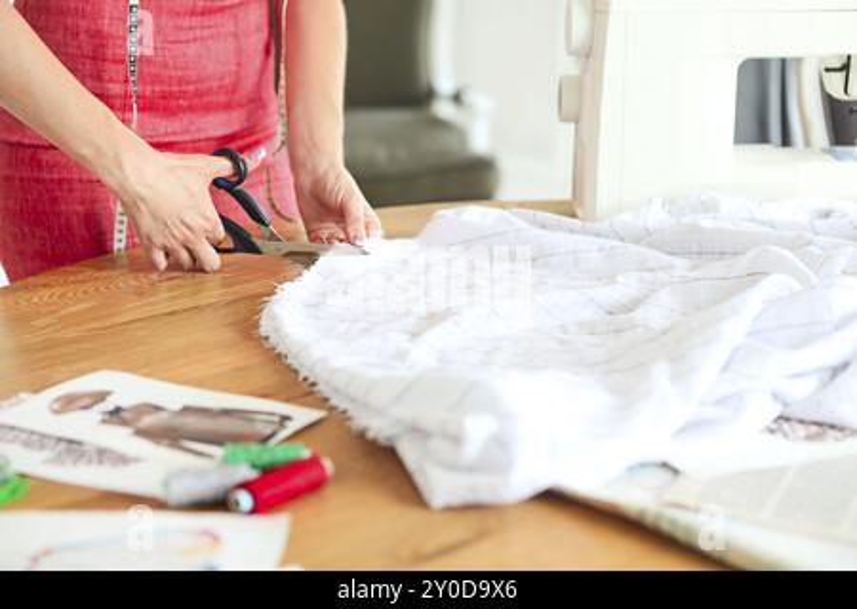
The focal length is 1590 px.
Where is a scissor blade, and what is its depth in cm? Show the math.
Pixel: (309, 248)
Edge pixels: (258, 244), (366, 252)
Size in the image = sqrt((366 - 258)^2 + (252 - 244)^2) = 108 px
True size ≈ 10.0 cm
Depth = focal length * true size / size in the image = 1590 * 10.0 / 108 = 147.2 cm
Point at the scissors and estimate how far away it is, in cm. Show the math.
Pixel: (261, 219)
Edge pixels: (214, 179), (360, 254)
Size in the image = sqrt((360 - 214)^2 + (254 - 179)^2) = 164 px
True size ≈ 15.2 cm
Depth = focal length * true size / size in the image = 1590 * 15.2 / 164 = 147.4 cm
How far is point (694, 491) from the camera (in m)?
1.007
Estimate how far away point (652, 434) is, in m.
1.038
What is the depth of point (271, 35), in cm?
169.0
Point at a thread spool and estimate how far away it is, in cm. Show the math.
Pixel: (280, 486)
Edge pixels: (229, 507), (332, 463)
Size in the image = sqrt((332 - 229)^2 + (507 - 463)^2) = 112 px
True size ≈ 7.0 cm
Depth = focal length * true size / size in the image = 1590 * 7.0 / 112 = 99.4 cm
